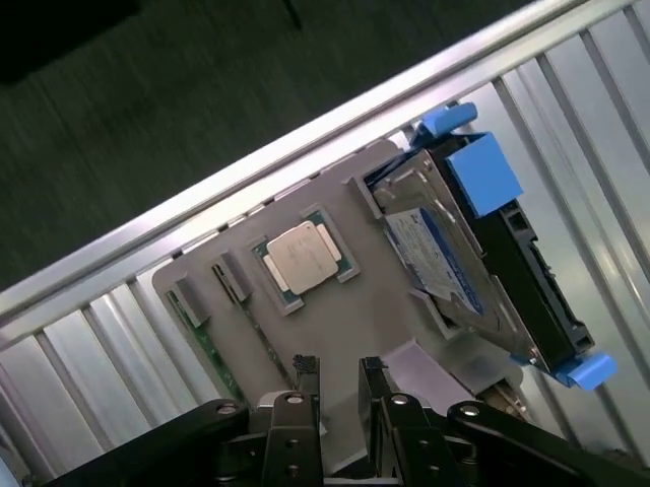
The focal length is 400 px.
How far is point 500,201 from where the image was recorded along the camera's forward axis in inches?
5.77

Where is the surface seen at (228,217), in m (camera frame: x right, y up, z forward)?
(-0.072, 0.023, 0.301)

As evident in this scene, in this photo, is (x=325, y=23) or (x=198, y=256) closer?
(x=198, y=256)

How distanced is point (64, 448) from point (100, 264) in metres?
0.143

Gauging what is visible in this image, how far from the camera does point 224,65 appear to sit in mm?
1116

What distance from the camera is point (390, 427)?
94 millimetres

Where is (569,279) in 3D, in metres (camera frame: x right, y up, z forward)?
(0.197, -0.025, 0.319)

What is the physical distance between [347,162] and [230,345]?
16.1 centimetres

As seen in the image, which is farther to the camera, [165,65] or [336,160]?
[165,65]

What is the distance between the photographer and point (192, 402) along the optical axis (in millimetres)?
305

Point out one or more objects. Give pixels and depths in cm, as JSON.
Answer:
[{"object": "CPU", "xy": [303, 255], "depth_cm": 28.2}, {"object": "tray", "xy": [376, 305], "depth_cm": 29.8}]

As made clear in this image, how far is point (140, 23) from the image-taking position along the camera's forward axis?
1.104 m

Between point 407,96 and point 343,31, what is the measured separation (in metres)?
0.965

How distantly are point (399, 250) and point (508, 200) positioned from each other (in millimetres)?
131

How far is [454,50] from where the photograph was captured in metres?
0.305

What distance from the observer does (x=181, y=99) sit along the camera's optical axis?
3.648 ft

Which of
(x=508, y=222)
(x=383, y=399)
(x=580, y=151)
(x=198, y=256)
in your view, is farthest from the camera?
(x=580, y=151)

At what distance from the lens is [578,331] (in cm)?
15.5
